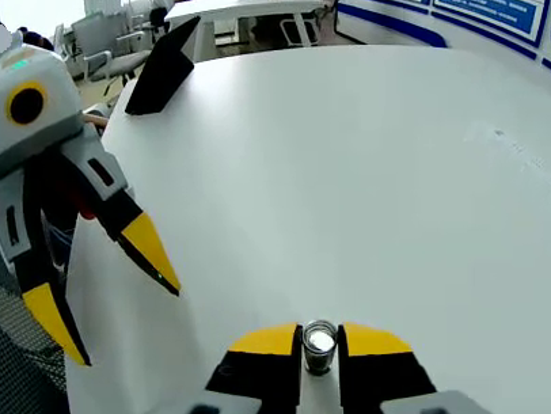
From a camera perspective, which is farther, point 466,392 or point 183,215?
point 183,215

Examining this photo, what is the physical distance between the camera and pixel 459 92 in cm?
45.3

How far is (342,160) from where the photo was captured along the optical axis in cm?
30.5

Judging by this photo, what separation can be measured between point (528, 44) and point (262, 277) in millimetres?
2378

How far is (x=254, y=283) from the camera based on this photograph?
209 millimetres

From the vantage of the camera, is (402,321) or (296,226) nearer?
(402,321)

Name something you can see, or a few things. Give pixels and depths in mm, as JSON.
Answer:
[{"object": "coiled silver metal spring", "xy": [320, 344], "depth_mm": 119}]

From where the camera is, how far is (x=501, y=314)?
0.162 m

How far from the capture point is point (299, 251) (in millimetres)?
226

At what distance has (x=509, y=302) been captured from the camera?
0.167 m

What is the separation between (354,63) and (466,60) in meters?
0.440

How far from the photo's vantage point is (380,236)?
23.0cm

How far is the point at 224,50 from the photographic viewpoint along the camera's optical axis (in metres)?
3.193

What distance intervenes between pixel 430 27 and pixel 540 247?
2884mm

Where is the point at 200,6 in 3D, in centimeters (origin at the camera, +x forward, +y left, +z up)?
(190.8, 70.4, 163.9)

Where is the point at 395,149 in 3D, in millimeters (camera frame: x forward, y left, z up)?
(316, -143, 68)

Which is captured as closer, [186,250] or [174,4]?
[186,250]

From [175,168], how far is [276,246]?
15.9cm
